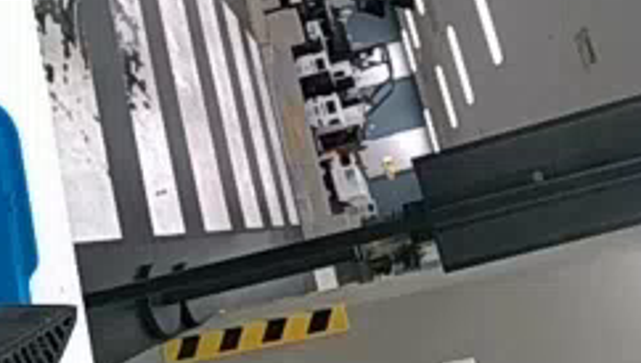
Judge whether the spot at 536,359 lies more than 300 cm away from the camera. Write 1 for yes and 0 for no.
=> 0
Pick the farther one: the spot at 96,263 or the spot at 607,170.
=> The spot at 96,263
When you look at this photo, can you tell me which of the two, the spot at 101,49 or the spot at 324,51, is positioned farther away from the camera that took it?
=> The spot at 324,51
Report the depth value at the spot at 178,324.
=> Around 260 cm
